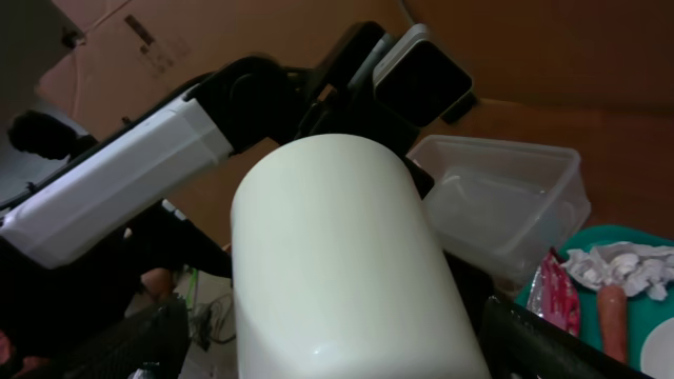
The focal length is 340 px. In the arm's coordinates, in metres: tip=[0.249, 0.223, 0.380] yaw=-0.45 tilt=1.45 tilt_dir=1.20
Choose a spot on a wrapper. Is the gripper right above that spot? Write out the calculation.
Wrapper: at (621, 264)
Where the gripper would land: (333, 313)
Gap right in the picture ~ 0.156 m
Gap up in the picture ~ 0.217 m
Picture right, in the arm's axes = (cos(yaw), sin(yaw)) = (cos(-0.45), sin(-0.45)) = (0.900, -0.435)
Picture up, in the arm's axes = (-sin(yaw), cos(yaw)) = (0.435, 0.900)
Move = gap right * picture right + gap up * picture up = 0.156 * (0.900, -0.435) + 0.217 * (0.435, 0.900) = (0.235, 0.127) m
Target = tip + move = (0.249, 0.223) + (0.235, 0.127) = (0.484, 0.350) m
Length of the move = sqrt(0.235**2 + 0.127**2) = 0.267 m
Lined up (within 0.02 m)? 0.267 >= 0.02, so no
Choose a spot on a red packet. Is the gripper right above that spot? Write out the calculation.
Red packet: at (555, 298)
Where the gripper would land: (333, 313)
Gap right in the picture ~ 0.078 m
Gap up in the picture ~ 0.212 m
Picture right, in the arm's axes = (cos(yaw), sin(yaw)) = (cos(-0.45), sin(-0.45)) = (0.900, -0.435)
Picture up, in the arm's axes = (-sin(yaw), cos(yaw)) = (0.435, 0.900)
Move = gap right * picture right + gap up * picture up = 0.078 * (0.900, -0.435) + 0.212 * (0.435, 0.900) = (0.162, 0.157) m
Target = tip + move = (0.249, 0.223) + (0.162, 0.157) = (0.411, 0.380) m
Length of the move = sqrt(0.162**2 + 0.157**2) = 0.226 m
Lined up (within 0.02 m)? 0.226 >= 0.02, so no
